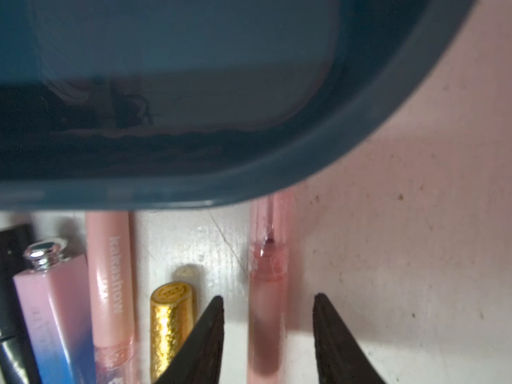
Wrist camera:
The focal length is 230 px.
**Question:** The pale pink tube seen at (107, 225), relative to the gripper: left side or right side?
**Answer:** Left, as far as I can tell.

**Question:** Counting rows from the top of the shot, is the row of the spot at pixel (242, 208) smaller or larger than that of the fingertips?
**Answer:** The row number is smaller for the spot at pixel (242, 208).

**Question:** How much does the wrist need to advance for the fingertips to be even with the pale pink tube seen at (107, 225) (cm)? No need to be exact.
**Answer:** Around 2 cm forward.

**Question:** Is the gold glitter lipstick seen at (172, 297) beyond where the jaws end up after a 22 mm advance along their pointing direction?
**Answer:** No

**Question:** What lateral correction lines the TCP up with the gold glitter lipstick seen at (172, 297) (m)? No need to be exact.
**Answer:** Close to 0.05 m left.

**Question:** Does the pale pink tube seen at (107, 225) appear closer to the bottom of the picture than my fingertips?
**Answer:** No.

